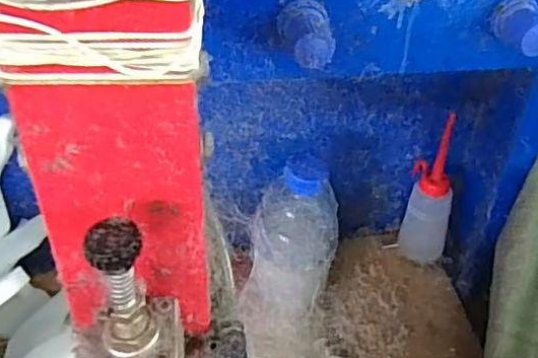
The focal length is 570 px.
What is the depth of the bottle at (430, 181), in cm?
63.4
